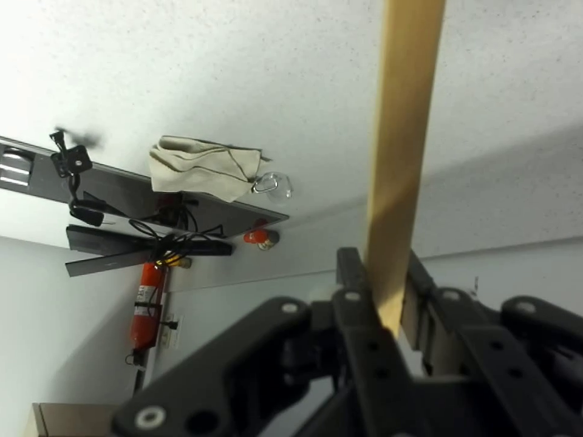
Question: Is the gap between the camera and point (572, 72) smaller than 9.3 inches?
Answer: No

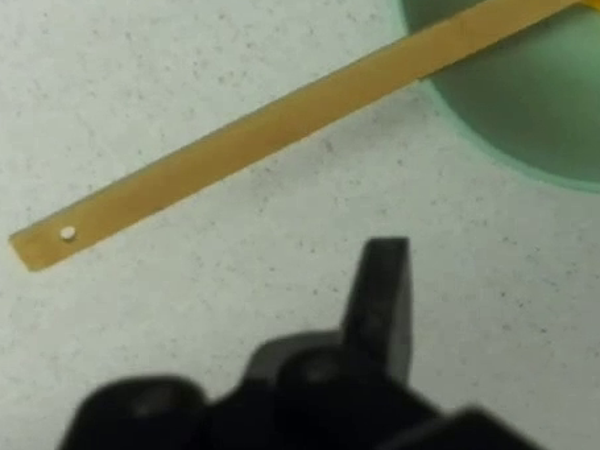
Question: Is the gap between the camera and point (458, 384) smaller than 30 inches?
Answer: Yes

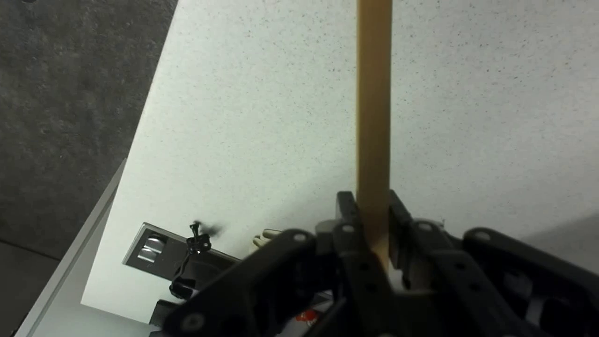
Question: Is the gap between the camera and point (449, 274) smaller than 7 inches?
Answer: Yes

